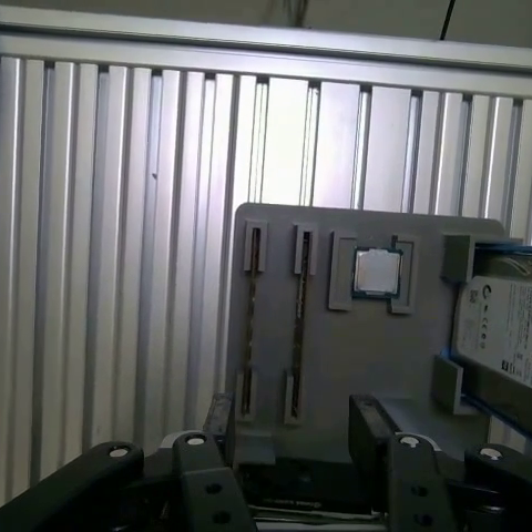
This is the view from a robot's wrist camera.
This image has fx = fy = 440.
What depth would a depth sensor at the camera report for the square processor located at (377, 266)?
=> 32.0 centimetres
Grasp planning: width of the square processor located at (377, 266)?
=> 3.5 centimetres
